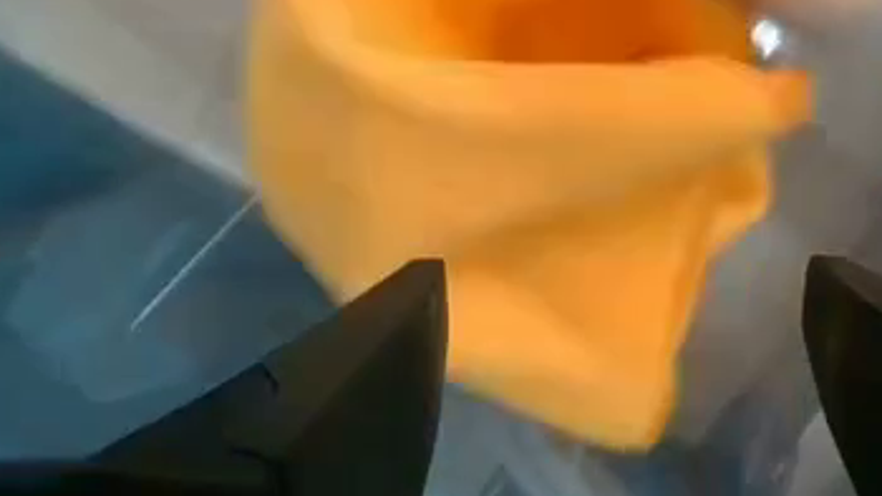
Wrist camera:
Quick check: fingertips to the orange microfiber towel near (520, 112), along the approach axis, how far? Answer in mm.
90 mm
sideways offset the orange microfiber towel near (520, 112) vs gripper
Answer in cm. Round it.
2 cm to the left
